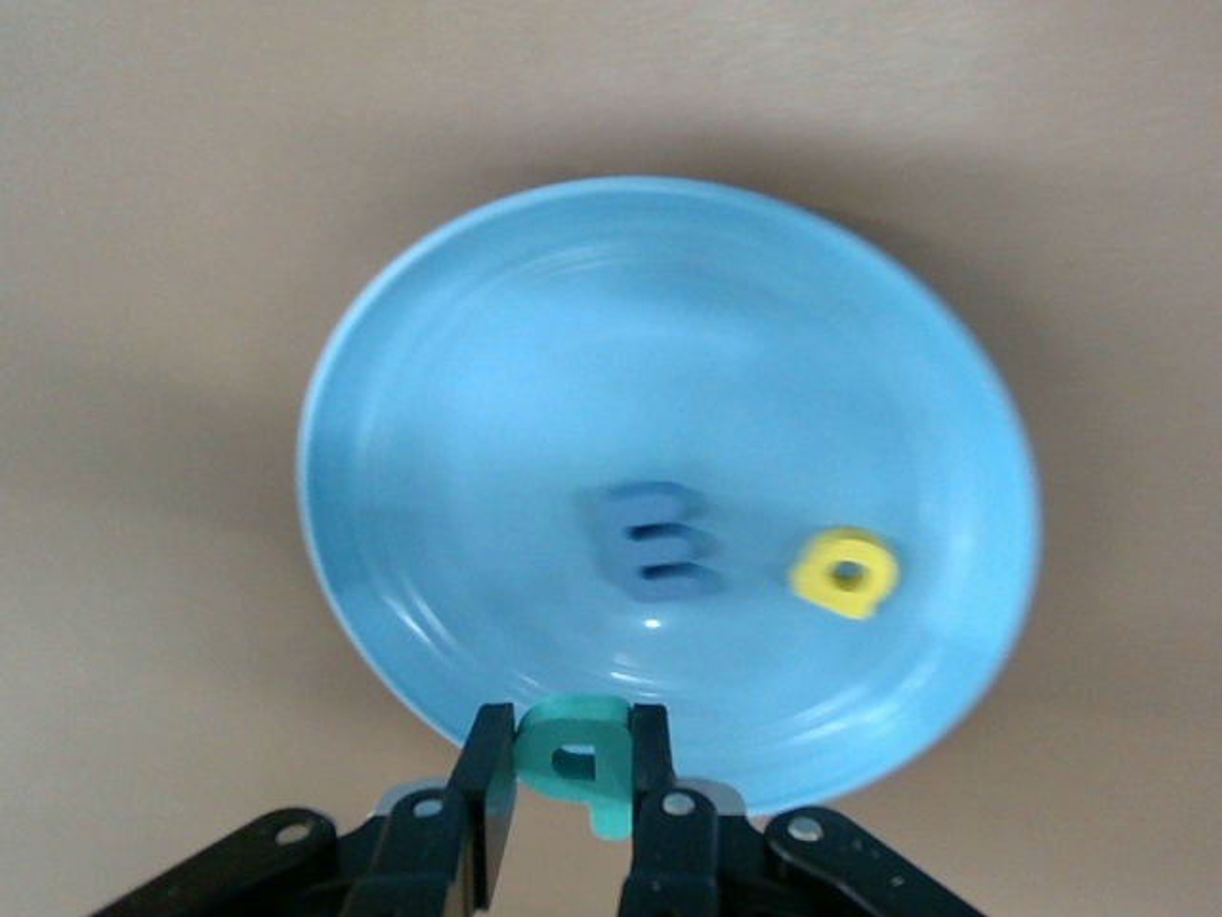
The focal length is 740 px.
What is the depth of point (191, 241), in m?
0.210
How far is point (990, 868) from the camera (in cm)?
26.2
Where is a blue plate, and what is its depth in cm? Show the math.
Location: (571, 346)
Opposite edges: (307, 400), (1036, 569)
Apparent span = sqrt((1036 - 307)^2 + (569 - 400)^2) = 748 px
Physical span ≈ 19.1 cm
Depth = focal length * physical span / apparent span = 740 * 19.1 / 748 = 18.9 cm
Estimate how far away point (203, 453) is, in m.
0.242
